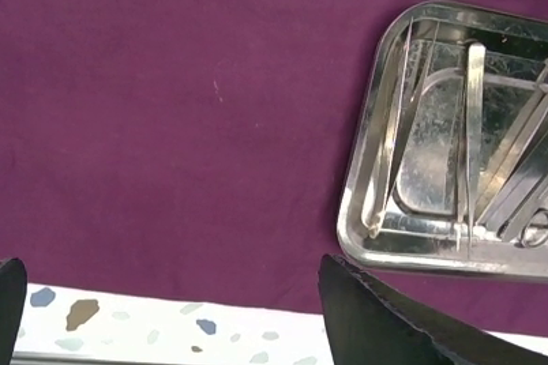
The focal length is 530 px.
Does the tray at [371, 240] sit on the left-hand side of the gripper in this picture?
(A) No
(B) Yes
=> A
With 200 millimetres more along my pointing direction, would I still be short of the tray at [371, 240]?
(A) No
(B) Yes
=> A
